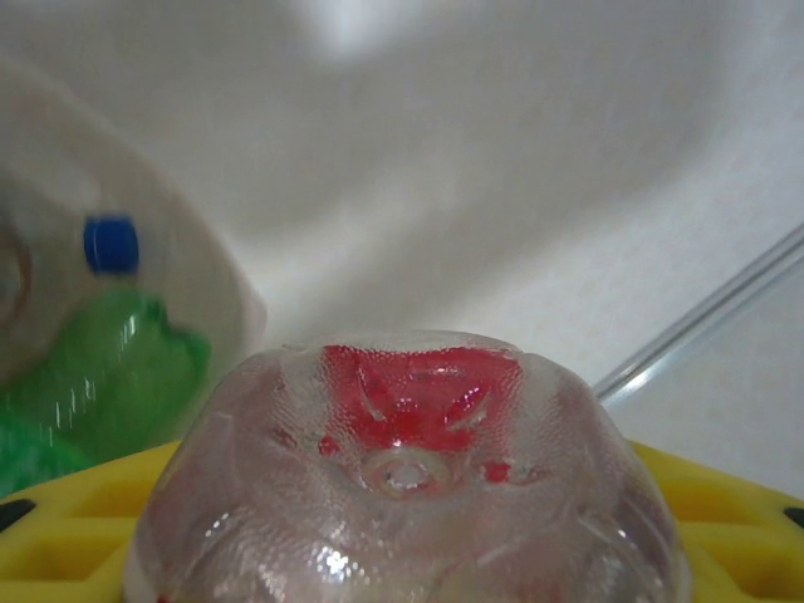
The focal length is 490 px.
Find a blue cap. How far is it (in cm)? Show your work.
Pixel: (109, 235)
Opposite edges: (111, 216), (111, 273)
Size in pixels = 273 - 216 = 57 px
True size ≈ 3.1 cm
Distance from the camera = focal length * true size / size in pixels = 490 * 3.1 / 57 = 26.6 cm
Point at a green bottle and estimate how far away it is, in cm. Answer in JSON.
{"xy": [121, 376], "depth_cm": 19.7}
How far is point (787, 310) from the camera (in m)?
0.673
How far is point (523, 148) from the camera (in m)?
0.424
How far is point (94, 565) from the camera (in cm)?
5.5
